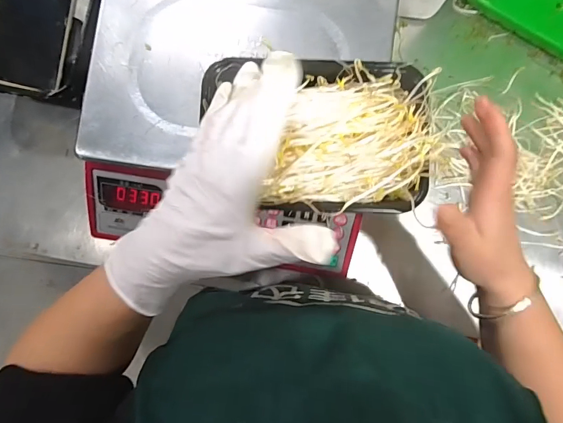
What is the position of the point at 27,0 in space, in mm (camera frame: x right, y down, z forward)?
(-288, -238, 408)

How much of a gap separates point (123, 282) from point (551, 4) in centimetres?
58.6

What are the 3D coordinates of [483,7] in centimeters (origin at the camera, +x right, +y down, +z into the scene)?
(25.4, -25.9, 47.1)

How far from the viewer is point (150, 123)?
1.190 feet

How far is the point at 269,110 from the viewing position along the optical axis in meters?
0.238

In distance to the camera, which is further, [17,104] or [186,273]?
[17,104]

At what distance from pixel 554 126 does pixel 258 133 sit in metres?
0.436

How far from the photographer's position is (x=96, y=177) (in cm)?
39.8

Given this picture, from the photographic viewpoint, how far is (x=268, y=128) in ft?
0.767

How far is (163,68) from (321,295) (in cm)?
26.5

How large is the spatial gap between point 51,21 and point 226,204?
366mm

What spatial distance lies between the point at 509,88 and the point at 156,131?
1.430 ft

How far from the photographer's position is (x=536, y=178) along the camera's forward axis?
18.12 inches

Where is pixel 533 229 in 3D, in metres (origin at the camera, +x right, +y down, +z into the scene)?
(0.312, 0.021, 0.473)

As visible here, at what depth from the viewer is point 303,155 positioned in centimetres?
27.9

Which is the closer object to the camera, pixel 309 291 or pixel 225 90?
pixel 225 90

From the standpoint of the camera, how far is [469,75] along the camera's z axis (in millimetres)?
484

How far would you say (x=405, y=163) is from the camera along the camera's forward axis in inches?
11.38

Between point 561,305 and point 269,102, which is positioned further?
point 561,305

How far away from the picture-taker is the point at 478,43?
19.18 inches

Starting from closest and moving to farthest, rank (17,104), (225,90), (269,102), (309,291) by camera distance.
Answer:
(269,102)
(225,90)
(309,291)
(17,104)

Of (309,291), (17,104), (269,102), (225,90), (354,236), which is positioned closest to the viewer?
(269,102)

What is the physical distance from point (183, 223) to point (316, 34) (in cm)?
24.3
